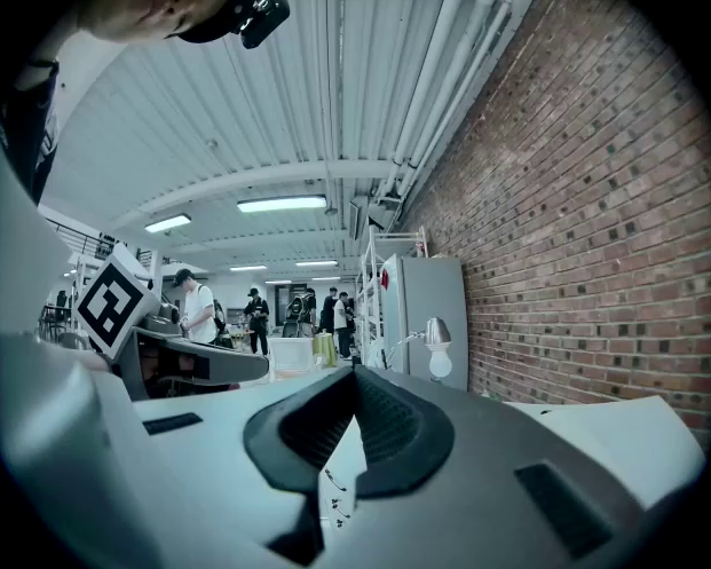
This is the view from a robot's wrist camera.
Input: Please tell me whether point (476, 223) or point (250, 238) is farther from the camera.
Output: point (250, 238)
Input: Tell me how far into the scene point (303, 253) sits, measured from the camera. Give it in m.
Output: I'd say 4.24 m.
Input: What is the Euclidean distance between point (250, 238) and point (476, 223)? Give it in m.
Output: I get 4.26 m.
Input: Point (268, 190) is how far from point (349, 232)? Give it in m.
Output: Somewhere around 1.68 m.
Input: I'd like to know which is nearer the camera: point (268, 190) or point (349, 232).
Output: That would be point (268, 190).
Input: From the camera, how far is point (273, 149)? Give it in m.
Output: Its depth is about 1.58 m.
